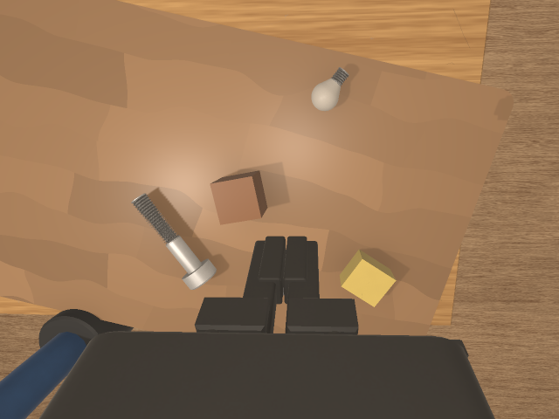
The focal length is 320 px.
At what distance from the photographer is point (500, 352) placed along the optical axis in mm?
1076

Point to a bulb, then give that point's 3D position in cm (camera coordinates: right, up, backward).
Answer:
(328, 91), at (5.0, 11.8, -32.2)

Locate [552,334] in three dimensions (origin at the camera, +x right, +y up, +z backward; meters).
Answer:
(0.915, -0.419, -1.040)

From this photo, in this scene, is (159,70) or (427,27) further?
(159,70)

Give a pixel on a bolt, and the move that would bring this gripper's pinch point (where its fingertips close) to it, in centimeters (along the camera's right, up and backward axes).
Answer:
[176, 245], offset (-12.2, -2.5, -23.9)

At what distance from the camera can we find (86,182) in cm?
40.6

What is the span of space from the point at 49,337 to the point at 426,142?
0.532 m

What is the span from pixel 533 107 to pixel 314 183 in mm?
883

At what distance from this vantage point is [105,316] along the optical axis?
0.452 m

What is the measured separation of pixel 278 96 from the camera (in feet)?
1.166

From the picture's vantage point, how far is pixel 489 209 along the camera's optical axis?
3.160ft

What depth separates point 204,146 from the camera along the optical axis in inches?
14.90

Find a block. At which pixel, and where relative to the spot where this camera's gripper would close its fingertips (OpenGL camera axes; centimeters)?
[239, 197], offset (-4.4, 3.0, -19.7)

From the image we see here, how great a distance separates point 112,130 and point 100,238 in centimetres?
13.8

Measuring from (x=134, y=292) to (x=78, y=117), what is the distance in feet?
0.738

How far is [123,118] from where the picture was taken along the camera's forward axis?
381mm

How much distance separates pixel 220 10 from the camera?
34.2cm

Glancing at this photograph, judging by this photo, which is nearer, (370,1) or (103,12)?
(370,1)

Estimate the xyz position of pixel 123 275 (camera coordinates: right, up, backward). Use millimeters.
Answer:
(-201, -85, -433)
